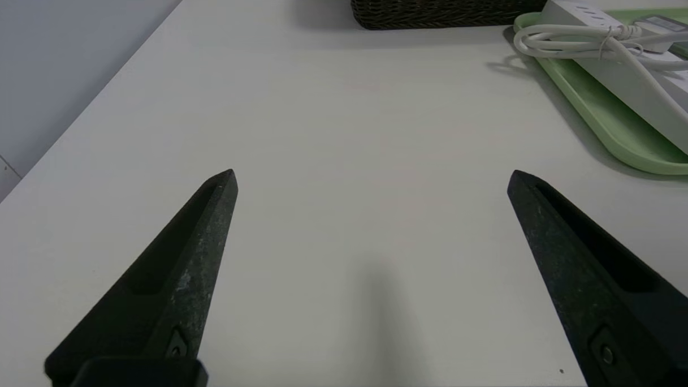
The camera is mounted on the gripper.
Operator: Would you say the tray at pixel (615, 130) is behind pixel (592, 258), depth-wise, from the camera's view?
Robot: Yes.
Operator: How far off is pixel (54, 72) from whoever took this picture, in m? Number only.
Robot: 0.31
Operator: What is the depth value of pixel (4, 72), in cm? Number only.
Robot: 27
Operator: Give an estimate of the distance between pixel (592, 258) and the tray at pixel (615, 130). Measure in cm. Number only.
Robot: 26
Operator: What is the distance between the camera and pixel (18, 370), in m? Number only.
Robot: 0.17
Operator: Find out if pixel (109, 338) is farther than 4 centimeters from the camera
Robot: Yes.
